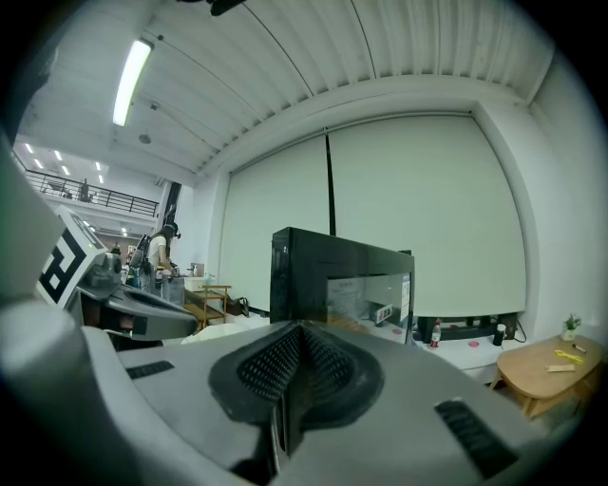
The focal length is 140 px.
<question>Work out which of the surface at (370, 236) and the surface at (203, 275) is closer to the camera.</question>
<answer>surface at (370, 236)</answer>
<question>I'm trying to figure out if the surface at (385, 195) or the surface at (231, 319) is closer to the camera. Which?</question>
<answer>surface at (385, 195)</answer>
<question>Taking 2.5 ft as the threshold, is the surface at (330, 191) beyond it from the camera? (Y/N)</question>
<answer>Y</answer>
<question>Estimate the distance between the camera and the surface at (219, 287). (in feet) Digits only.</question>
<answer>4.6</answer>
